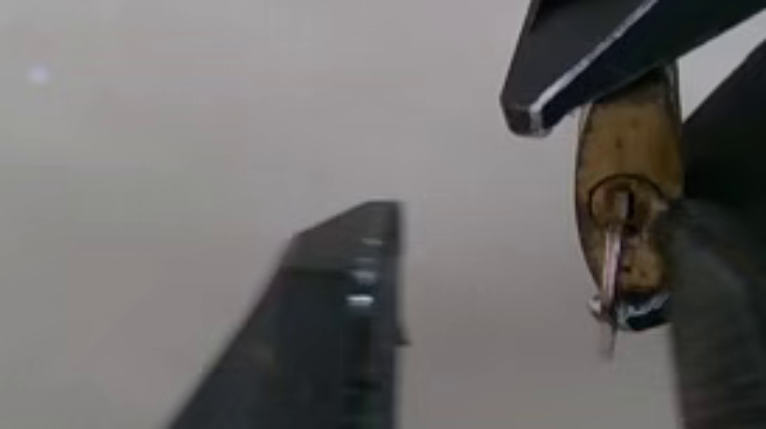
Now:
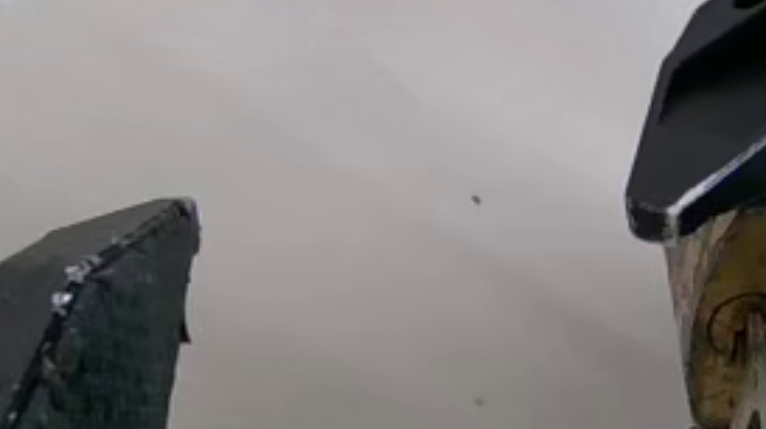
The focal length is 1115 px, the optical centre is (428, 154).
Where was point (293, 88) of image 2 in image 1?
[379, 36]
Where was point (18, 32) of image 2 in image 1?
[129, 31]
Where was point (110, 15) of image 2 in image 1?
[205, 1]
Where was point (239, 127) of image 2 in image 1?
[336, 79]
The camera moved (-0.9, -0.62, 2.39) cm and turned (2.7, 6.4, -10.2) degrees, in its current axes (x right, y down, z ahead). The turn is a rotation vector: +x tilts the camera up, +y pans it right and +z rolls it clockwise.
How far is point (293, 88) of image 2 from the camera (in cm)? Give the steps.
In image 1: (379, 36)
Lens distortion: small
Corrected for the turn = (379, 36) rotated by (-2.7, -6.4, 10.2) degrees = (271, 70)
Disparity in x = 271 - 293 = -22 px
Pixels from centre = 271 - 428 = -157 px
Depth = (focal length × move right - pixels from centre × move ahead) / disparity = (1115 × (-0.9) - (-157) × 2.39) / (-22) = (-1003.5 - (-375.23)) / (-22) = -628.27 / (-22) = 28.6 cm
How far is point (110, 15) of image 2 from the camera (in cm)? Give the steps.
In image 1: (205, 1)
Lens distortion: small
Corrected for the turn = (205, 1) rotated by (-2.7, -6.4, 10.2) degrees = (101, 2)
Disparity in y = 2 - 15 = -13 px
Pixels from centre = 2 - 154 = -152 px
Depth = (focal length × move down - pixels from centre × move ahead) / disparity = (1115 × (-0.62) - (-152) × 2.39) / (-13) = (-691.3 - (-363.28)) / (-13) = -328.02 / (-13) = 25.2 cm
